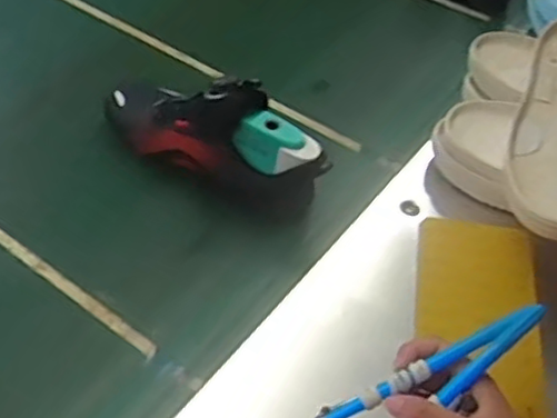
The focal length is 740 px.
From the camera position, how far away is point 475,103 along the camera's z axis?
0.72m

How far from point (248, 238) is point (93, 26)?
0.37 m

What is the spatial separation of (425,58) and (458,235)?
0.37 metres

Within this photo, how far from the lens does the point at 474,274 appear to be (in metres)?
0.64

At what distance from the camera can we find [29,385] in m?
0.60

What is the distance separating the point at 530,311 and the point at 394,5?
59.2 cm

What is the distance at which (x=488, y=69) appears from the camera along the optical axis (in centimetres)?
74.5

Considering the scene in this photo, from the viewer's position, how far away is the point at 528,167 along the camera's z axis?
2.103 feet

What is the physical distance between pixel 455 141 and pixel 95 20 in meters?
0.48

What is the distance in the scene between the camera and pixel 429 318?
623 millimetres

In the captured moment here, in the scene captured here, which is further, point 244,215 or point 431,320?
point 244,215

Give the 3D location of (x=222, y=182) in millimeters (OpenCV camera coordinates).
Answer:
(-52, -25, 698)

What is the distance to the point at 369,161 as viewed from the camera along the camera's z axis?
0.74 metres

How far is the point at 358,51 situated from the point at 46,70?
413mm

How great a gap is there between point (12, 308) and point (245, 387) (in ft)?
0.74

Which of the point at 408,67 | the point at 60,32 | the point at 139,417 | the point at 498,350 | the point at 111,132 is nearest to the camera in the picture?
the point at 498,350

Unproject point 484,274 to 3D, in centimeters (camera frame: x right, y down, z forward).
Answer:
(17.5, 5.5, 64.4)

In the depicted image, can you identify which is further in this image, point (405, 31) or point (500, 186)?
point (405, 31)

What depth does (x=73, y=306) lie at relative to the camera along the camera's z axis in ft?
2.09

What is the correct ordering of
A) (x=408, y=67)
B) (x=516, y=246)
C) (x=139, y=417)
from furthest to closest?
(x=408, y=67) → (x=516, y=246) → (x=139, y=417)

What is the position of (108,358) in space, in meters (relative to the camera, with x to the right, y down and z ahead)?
(-0.139, 0.122, 0.607)

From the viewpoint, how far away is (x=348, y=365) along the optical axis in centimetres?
60.0

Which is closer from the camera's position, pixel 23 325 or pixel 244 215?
pixel 23 325
